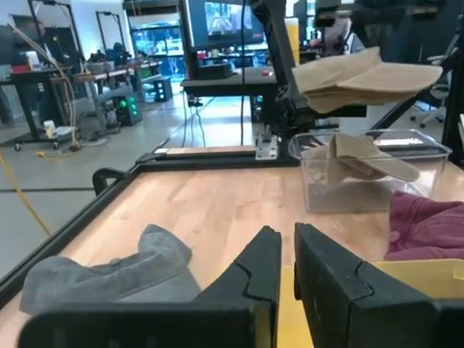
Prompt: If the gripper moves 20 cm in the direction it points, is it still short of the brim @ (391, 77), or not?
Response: yes

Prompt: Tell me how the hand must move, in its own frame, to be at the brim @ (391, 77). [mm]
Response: The fingertips will meet the brim @ (391, 77) after a gripper-frame move of 165 mm right, 39 mm up and 326 mm forward.

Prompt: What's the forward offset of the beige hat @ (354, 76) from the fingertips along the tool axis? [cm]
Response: That'd be 33.6 cm.

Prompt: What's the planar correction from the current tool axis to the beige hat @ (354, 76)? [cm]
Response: The gripper should go 12.0 cm right and 4.0 cm up.

